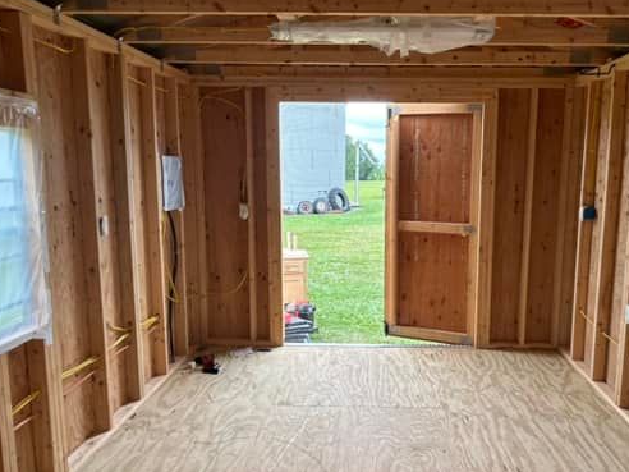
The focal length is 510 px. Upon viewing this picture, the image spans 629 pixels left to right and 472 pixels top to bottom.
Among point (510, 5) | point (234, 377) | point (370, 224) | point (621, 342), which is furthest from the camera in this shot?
point (370, 224)

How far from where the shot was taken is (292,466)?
2.79 m

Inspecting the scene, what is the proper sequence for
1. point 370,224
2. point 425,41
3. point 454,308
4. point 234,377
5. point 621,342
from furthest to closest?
1. point 370,224
2. point 454,308
3. point 234,377
4. point 621,342
5. point 425,41

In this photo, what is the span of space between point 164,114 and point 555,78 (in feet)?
10.6

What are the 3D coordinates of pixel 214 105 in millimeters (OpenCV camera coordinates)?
(-844, -1147, 4582)

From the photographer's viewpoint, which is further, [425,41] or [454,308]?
[454,308]

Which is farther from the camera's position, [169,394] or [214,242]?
[214,242]

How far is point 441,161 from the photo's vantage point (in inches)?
189

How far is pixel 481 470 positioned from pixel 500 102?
301cm

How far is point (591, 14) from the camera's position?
231cm

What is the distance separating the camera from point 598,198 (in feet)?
12.4

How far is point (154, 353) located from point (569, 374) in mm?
3302

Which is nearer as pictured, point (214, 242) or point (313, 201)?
point (214, 242)

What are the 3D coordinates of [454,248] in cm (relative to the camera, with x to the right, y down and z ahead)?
(139, 13, 484)

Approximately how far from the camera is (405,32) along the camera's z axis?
2665mm

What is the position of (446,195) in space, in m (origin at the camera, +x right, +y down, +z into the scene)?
(1.31, -0.40, 4.80)

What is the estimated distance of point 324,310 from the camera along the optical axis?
677 cm

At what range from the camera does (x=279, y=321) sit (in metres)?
4.66

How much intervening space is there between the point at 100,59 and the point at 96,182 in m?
0.78

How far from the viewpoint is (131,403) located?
144 inches

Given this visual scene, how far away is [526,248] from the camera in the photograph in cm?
434

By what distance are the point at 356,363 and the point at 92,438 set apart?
1933 mm

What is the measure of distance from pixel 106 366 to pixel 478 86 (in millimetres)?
3490
